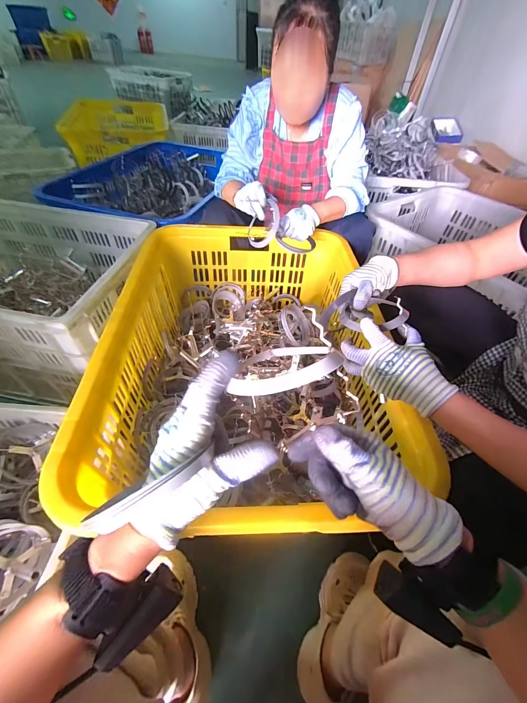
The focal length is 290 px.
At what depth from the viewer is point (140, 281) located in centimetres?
72.0

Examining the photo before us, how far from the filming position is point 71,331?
62.8 cm

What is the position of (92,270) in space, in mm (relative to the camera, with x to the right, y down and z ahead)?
(-605, -287, 1038)

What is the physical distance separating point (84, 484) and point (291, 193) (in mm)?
998

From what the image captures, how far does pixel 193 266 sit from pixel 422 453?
0.840 meters

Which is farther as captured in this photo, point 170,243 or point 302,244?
point 170,243

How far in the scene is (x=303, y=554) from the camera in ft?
2.297

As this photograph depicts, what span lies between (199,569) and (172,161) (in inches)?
66.67

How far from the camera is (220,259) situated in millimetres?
992

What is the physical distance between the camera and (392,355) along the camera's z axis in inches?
16.59

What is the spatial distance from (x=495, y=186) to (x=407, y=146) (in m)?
0.494

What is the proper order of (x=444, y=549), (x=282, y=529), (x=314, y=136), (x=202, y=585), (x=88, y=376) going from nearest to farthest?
(x=444, y=549)
(x=282, y=529)
(x=88, y=376)
(x=202, y=585)
(x=314, y=136)

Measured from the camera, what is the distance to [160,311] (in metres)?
0.879

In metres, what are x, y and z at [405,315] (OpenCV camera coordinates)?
(0.226, -0.058, 0.466)

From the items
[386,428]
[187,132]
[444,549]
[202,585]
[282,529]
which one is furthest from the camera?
[187,132]

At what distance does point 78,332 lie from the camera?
651mm

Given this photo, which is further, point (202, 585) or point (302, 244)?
point (302, 244)

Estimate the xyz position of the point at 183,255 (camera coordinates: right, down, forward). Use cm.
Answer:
(-25.9, -31.2, 95.3)

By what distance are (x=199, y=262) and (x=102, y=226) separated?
34.4cm

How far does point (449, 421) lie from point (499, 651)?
0.759 ft

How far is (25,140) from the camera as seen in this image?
1869 mm

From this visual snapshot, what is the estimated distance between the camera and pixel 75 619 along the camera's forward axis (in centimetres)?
20.0

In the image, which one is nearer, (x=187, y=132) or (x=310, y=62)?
(x=310, y=62)
